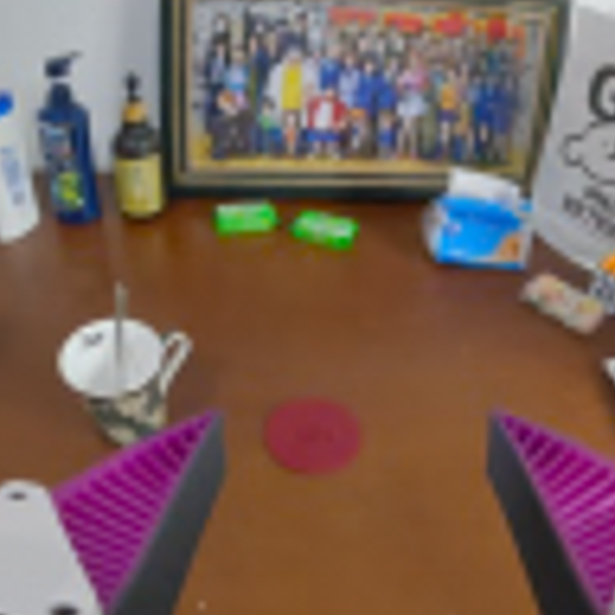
1. Distance of point column 144, row 144 from camera < 50 cm? Return JSON.
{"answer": false}
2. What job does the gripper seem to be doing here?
It may be about to move the mug onto the coaster-like disc, though nothing is being held yet.
3. Check which of the small round red coaster seen at column 317, row 438 and the point seen at column 477, row 221 is farther from the camera. Return JSON.
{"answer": "point seen at column 477, row 221"}
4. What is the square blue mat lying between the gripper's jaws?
It's round and red, not square and blue.
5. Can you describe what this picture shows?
A gripper with two magenta-lined jaws reaches over a brown tabletop holding a mug, a red disc, bottles, a tissue pack, small green packets and a framed group picture.
6. How far is the cup seen at column 118, row 349 from where the picture was taken (centimetres)? Return JSON.
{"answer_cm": 50.0}
